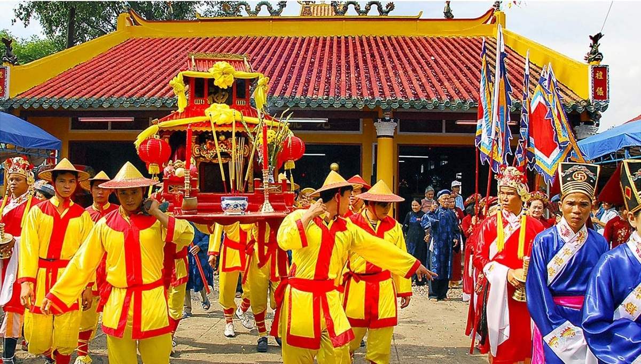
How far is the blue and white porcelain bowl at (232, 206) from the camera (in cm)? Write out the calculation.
Edges: (220, 205), (248, 205)
Actual size ≈ 26.7 cm
Apparent size = 248 - 220 = 28 px
Focal length ≈ 560 px
Distance from the camera = focal length × actual size / apparent size = 560 × 26.7 / 28 = 534.0 cm
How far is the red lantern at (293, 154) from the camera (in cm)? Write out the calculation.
Edges: (293, 135), (293, 168)
Actual size ≈ 38.7 cm
Apparent size = 168 - 135 = 33 px
Distance from the camera = focal length × actual size / apparent size = 560 × 38.7 / 33 = 656.7 cm
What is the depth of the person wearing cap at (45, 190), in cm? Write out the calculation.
Edges: (34, 189), (54, 189)
Actual size ≈ 19.6 cm
Apparent size = 54 - 34 = 20 px
Distance from the camera = focal length × actual size / apparent size = 560 × 19.6 / 20 = 548.8 cm
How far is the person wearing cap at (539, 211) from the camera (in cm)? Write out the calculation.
Edges: (540, 191), (545, 228)
Actual size ≈ 37.7 cm
Apparent size = √((545 - 540)² + (228 - 191)²) = 37 px
Distance from the camera = focal length × actual size / apparent size = 560 × 37.7 / 37 = 570.6 cm
